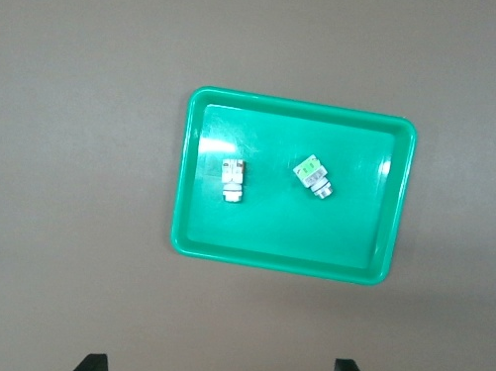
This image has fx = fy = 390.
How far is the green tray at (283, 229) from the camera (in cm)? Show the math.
Real size ≈ 33.6 cm
Opposite edges: (180, 168), (402, 204)
Apparent size = √((402 - 180)² + (204 - 168)²) = 225 px
Distance = focal length × real size / apparent size = 390 × 33.6 / 225 = 58.2 cm
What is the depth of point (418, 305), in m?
0.62
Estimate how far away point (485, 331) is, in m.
0.62
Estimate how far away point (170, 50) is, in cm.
57.1
